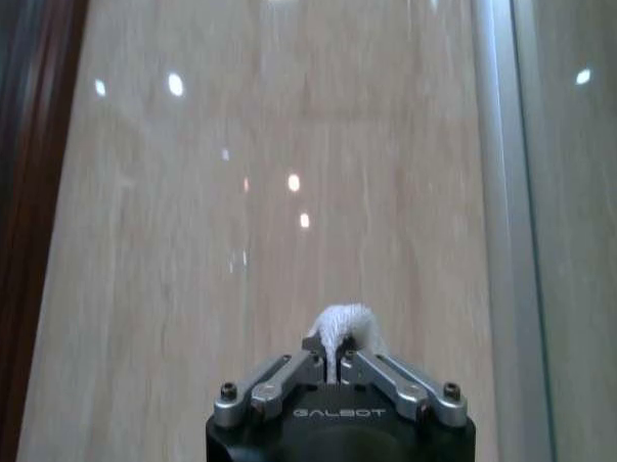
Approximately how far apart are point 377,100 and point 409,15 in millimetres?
100

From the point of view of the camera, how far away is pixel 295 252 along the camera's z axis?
380 mm

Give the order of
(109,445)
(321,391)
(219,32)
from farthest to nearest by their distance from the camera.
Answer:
(219,32)
(109,445)
(321,391)

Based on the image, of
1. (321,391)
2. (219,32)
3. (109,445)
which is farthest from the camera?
(219,32)

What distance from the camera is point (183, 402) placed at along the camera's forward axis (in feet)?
1.18

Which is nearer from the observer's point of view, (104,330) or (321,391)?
(321,391)

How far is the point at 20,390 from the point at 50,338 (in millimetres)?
47

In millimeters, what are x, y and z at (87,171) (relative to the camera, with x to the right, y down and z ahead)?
(-285, -58, 431)

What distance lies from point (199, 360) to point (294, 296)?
0.12m

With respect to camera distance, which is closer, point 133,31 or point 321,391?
point 321,391

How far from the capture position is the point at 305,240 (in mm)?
381

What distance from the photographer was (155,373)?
1.215ft

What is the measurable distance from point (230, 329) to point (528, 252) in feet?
1.02

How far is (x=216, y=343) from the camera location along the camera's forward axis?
1.211 ft

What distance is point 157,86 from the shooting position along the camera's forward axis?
0.45 metres

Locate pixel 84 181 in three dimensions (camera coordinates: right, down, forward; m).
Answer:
(-0.288, -0.048, 0.429)

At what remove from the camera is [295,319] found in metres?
0.36

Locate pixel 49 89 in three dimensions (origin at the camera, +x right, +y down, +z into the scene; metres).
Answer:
(-0.334, -0.137, 0.432)

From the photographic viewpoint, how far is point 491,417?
1.060ft

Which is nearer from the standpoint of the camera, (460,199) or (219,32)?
(460,199)

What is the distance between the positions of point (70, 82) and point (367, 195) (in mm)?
412

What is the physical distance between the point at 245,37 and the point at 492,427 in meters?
0.45

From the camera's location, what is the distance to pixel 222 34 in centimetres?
45.2
